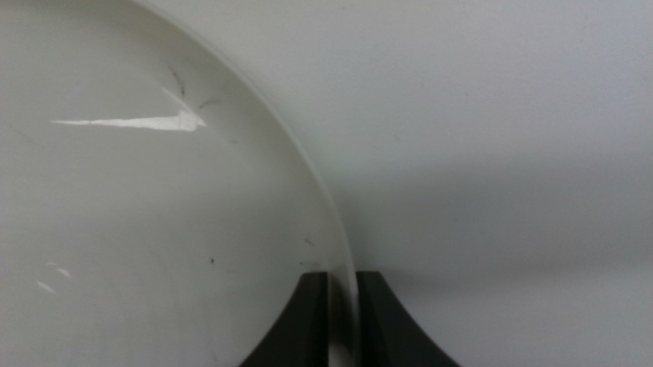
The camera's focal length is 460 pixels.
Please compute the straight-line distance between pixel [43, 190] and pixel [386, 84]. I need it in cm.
8.9 centimetres
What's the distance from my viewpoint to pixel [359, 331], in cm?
10.8 centimetres
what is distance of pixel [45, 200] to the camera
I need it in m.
0.117 metres
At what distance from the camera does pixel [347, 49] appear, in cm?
10.9 centimetres
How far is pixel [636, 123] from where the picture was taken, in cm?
10.9 centimetres
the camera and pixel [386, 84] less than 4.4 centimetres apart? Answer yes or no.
no
